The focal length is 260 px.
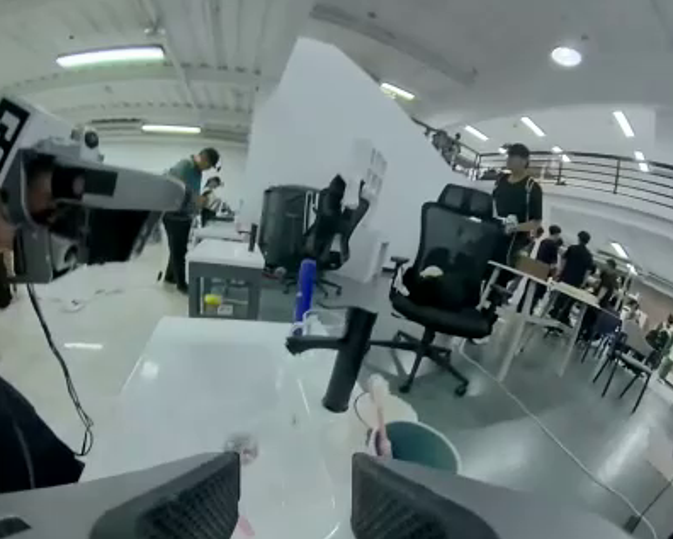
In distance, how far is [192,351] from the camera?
0.453 meters

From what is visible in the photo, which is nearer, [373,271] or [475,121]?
[373,271]

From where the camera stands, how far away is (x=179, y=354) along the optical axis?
42.8 cm

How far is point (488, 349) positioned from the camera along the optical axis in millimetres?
2209

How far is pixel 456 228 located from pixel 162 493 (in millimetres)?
1823

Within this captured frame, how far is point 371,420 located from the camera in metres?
0.240

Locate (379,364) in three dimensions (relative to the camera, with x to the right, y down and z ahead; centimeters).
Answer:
(28.0, 57.8, 152.0)

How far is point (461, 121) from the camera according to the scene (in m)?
7.409

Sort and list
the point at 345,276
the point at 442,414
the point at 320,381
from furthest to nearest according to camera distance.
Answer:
the point at 345,276 > the point at 442,414 > the point at 320,381

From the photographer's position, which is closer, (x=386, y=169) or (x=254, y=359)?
(x=254, y=359)

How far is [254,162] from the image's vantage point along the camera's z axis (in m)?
3.094

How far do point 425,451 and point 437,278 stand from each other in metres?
1.332

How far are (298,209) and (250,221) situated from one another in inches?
29.42

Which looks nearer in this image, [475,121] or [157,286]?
[157,286]

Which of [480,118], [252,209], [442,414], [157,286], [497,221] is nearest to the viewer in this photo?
[442,414]

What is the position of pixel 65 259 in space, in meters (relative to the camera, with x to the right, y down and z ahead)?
(-0.233, -0.024, 0.157)

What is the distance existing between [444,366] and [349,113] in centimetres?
365.4

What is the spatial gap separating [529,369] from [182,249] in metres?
3.424

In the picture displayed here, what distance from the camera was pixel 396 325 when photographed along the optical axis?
2.282m

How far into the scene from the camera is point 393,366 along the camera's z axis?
1.547m

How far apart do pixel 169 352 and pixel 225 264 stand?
0.927m

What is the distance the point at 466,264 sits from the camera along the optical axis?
1589 mm

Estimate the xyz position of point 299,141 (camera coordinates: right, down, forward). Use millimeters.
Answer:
(-438, -1687, 3322)
